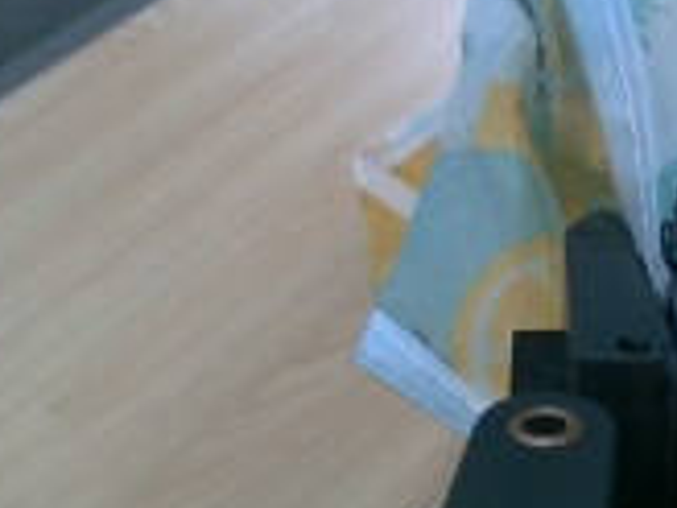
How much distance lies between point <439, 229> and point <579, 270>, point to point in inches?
2.5
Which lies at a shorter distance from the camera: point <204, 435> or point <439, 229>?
point <439, 229>
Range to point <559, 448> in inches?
2.7
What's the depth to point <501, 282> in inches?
5.9
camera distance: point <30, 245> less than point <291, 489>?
No.
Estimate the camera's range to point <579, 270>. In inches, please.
3.7
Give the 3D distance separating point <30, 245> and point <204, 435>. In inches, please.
5.3
